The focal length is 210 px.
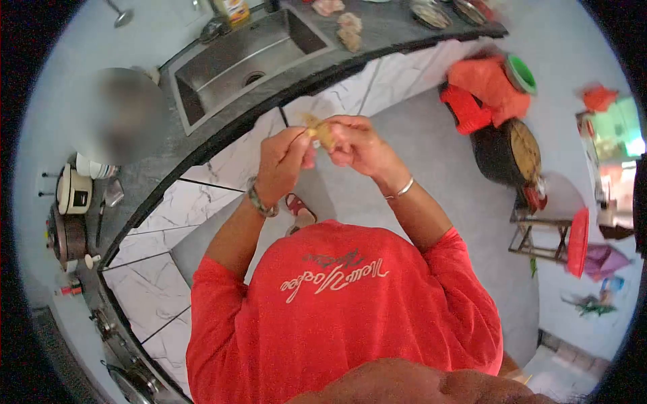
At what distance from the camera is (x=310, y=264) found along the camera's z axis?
11.23 inches

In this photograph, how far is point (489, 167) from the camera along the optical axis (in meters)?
1.354

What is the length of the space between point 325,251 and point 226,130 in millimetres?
488

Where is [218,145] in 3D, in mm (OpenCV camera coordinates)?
(-351, -186, 554)

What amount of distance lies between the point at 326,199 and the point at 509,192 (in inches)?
64.07

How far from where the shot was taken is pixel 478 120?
120.3 centimetres

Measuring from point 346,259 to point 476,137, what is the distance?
1655 mm

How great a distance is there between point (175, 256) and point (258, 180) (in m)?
1.589

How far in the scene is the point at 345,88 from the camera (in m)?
0.693

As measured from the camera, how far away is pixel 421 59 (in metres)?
0.747

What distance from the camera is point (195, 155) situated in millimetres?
535

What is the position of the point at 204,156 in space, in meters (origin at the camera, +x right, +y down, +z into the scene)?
(-0.402, -0.156, 0.552)

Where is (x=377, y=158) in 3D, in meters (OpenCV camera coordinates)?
(0.067, -0.070, 0.295)

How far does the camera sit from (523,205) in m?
1.294

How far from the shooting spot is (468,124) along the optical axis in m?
1.280

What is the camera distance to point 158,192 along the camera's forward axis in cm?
51.8
